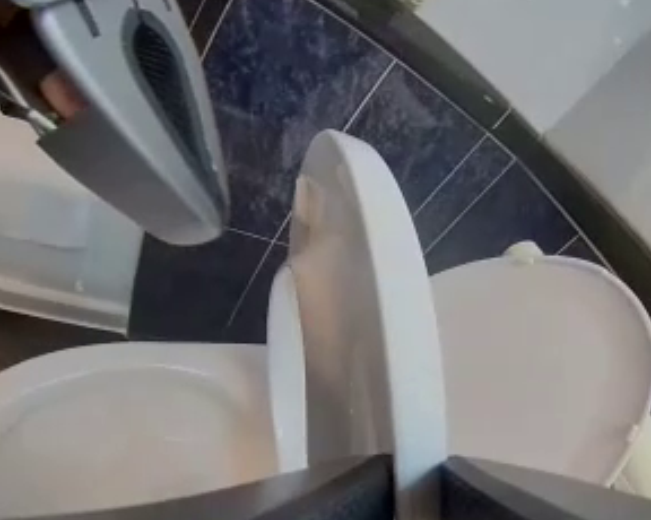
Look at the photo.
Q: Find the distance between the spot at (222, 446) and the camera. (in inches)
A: 19
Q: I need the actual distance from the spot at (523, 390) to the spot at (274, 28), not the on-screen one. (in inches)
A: 21
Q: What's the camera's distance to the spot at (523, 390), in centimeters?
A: 30
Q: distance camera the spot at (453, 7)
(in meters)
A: 0.41
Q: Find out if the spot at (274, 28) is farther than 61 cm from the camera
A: nope
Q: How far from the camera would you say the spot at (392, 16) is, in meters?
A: 0.42
